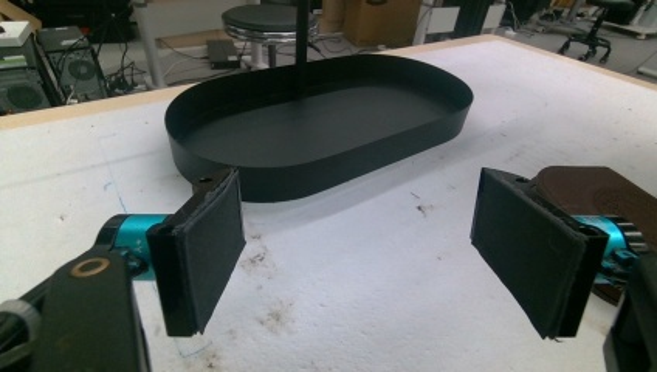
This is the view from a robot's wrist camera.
- i need the depth for point (197, 70)
- 2.001 meters
- Of point (262, 210) and point (41, 61), which is a longer way from the camera?
- point (41, 61)
- Camera-to-point (414, 107) range?
- 0.368 meters
- Give the depth of point (44, 107) relative to the camera.
- 1.132 meters
- Could you estimate how far point (76, 138) is from the camera?
- 0.278 meters
- How far from the camera would you say point (639, 177) is?
- 0.296 meters
- Checking: how far is point (197, 70) from point (639, 177)?
- 2.120 meters
